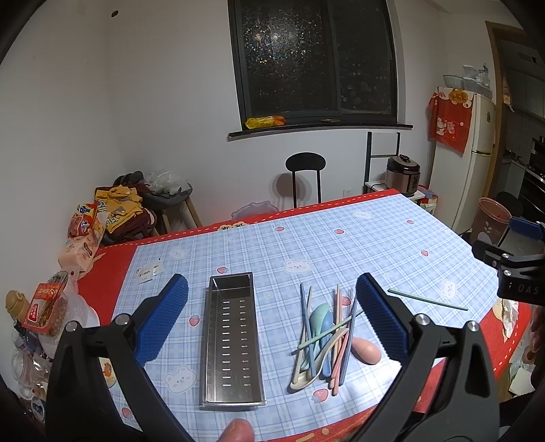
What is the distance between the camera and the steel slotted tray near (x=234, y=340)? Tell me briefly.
34.9 centimetres from the camera.
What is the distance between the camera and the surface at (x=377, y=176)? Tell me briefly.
165.4 centimetres from the camera.
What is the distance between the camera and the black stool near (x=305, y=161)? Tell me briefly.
124.6 centimetres from the camera.
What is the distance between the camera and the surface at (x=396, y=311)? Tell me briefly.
7.0 centimetres from the camera.
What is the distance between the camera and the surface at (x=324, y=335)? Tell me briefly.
32.2 centimetres from the camera.
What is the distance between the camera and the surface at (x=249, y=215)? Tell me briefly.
140.7 centimetres from the camera.
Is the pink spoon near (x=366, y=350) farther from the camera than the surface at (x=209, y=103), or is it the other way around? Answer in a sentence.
That's the surface at (x=209, y=103).
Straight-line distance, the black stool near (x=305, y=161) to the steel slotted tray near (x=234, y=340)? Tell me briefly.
Estimated: 110.4 centimetres.
